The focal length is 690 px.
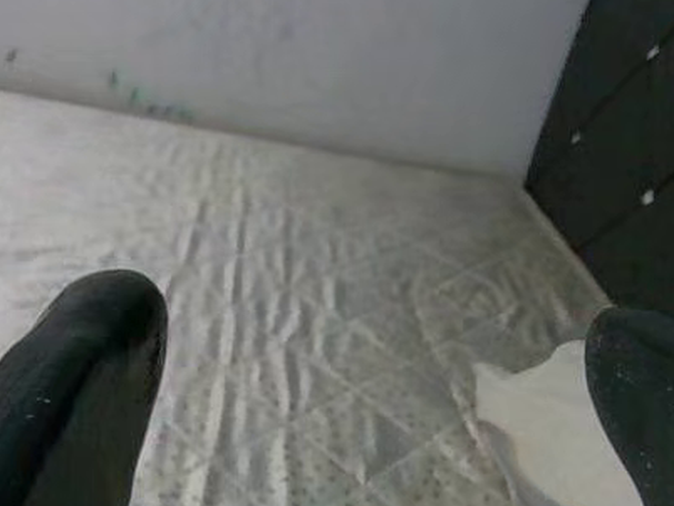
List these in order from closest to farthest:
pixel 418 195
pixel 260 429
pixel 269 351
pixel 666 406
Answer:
pixel 666 406 → pixel 260 429 → pixel 269 351 → pixel 418 195

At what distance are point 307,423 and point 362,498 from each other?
0.102 meters

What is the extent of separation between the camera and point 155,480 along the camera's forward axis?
0.578 m

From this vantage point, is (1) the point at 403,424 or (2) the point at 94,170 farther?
(2) the point at 94,170

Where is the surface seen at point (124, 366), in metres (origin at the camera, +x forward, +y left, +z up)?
(0.085, 0.027, -0.014)

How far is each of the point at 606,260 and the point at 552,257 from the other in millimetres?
95

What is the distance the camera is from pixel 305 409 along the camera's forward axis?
2.300 ft

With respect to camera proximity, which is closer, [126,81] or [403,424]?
[403,424]

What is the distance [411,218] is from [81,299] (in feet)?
3.613

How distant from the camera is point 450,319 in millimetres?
923

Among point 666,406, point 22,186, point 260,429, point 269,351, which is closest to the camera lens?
point 666,406

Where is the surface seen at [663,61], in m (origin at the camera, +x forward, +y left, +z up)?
(1.026, -0.486, 0.286)

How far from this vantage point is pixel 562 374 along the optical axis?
675 mm

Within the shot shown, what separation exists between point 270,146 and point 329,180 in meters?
0.166

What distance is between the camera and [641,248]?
100.7 cm

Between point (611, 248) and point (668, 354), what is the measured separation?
3.527ft

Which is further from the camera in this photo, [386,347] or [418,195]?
[418,195]

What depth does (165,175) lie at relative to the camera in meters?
1.126

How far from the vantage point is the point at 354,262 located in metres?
1.001

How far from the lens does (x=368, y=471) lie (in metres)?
0.645

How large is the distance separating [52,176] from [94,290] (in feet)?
3.391

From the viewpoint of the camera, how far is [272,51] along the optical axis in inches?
51.93

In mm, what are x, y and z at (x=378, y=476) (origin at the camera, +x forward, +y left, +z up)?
(642, -38, -213)
